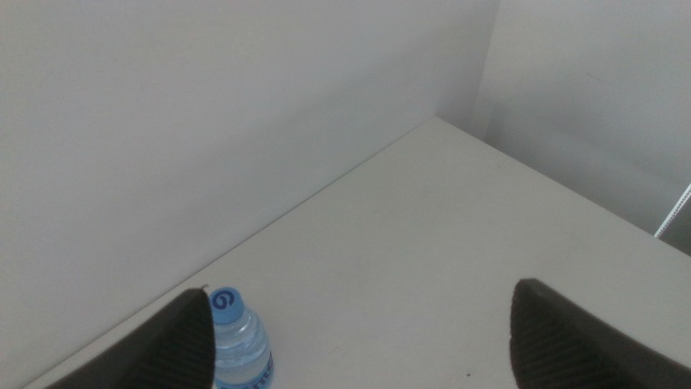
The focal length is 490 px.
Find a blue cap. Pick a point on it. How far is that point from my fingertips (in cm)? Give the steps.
Where the fingertips would meet: at (366, 314), depth ~ 11.9 cm
Blue cap: at (224, 298), depth ~ 46.0 cm
Forward = object depth - fingertip depth = 46.0 - 11.9 = 34.1 cm
Right of the fingertips ~ -12.3 cm
Down from the fingertips ~ 6.7 cm
Total distance = sqrt(forward**2 + right**2 + down**2) = sqrt(34.1**2 + (-12.3)**2 + 6.7**2) = 36.9 cm
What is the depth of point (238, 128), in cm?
58.8
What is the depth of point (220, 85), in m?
0.536
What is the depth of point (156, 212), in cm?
57.1
